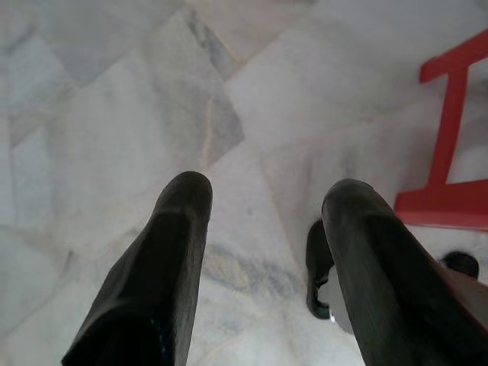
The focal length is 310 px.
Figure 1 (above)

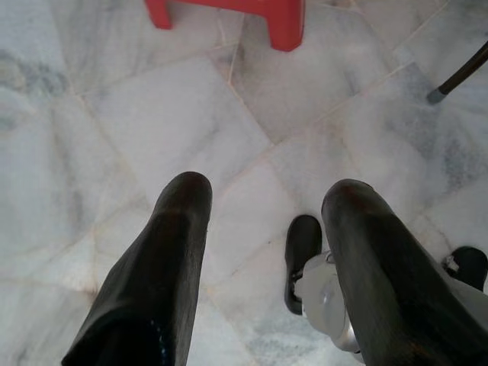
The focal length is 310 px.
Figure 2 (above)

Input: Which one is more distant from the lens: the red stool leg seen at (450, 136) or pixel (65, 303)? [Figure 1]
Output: pixel (65, 303)
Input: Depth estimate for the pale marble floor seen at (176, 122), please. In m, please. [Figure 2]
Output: 0.672 m
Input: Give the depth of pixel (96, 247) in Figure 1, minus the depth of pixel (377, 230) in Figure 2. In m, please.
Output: 0.627 m
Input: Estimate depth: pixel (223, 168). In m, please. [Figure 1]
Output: 0.668 m
